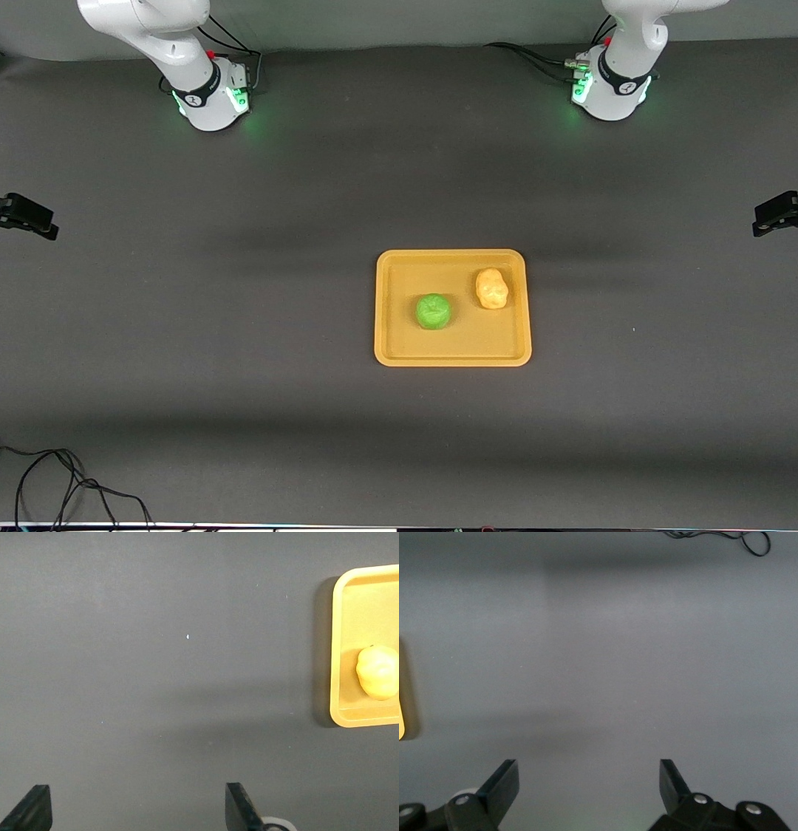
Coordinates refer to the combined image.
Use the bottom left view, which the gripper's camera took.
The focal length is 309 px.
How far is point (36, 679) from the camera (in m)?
0.55
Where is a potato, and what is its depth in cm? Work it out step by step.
Position in the image: (378, 671)
Opposite edges: (380, 645), (380, 700)
Apparent size = 700 − 645 = 55 px
Actual size ≈ 9.1 cm
Distance from the camera = focal length × actual size / apparent size = 309 × 9.1 / 55 = 51.1 cm
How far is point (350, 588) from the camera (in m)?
0.51
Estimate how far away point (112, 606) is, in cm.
52.5
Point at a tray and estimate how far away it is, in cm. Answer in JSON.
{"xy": [355, 606], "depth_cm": 51.6}
